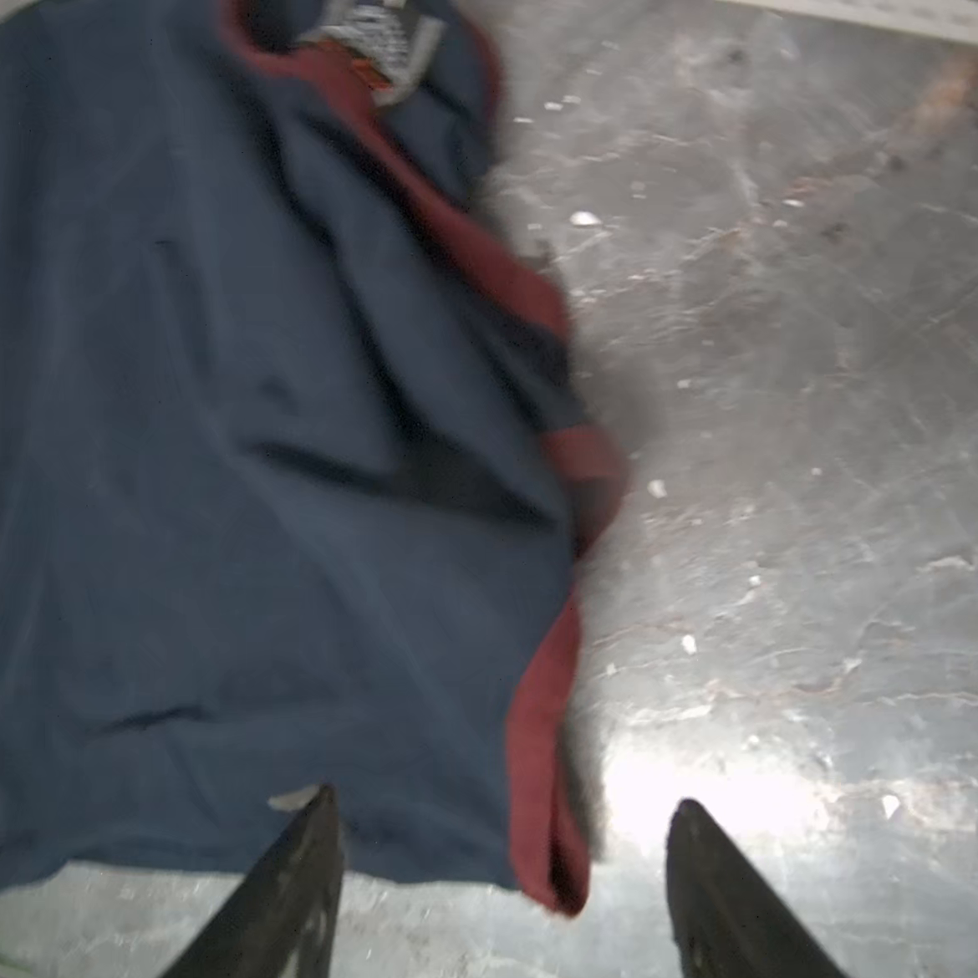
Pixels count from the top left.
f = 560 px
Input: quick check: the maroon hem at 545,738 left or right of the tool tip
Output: Right.
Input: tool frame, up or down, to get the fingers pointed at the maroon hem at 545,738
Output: Down.
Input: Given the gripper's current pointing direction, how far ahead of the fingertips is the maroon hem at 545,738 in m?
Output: ~0.080 m.
